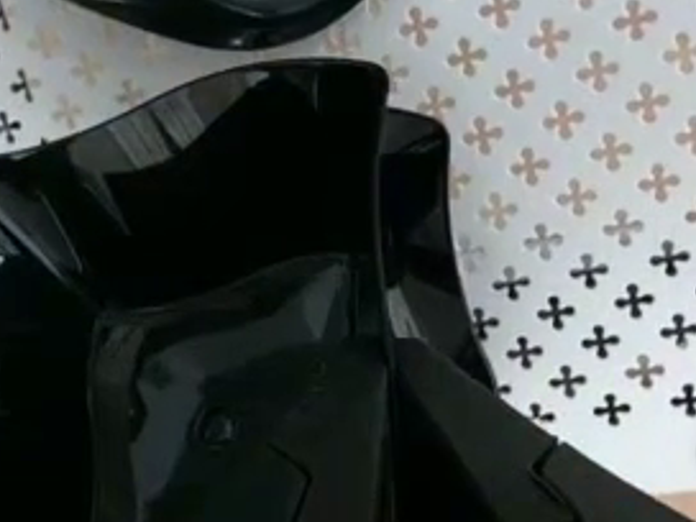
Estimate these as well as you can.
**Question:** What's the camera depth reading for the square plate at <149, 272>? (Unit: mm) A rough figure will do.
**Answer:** The square plate at <149, 272> sits about 149 millimetres away.

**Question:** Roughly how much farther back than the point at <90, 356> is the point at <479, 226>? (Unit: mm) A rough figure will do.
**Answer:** Around 26 millimetres, I think.

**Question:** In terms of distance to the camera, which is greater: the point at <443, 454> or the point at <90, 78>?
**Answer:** The point at <90, 78> is further.

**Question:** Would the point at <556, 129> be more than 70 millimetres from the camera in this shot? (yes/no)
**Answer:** yes

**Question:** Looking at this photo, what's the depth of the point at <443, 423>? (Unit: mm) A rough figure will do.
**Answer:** Somewhere near 81 millimetres.

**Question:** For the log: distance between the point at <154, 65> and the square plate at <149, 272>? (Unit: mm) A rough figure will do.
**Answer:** My estimate is 53 millimetres.

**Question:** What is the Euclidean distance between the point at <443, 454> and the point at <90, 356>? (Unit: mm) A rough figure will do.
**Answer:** approx 90 millimetres

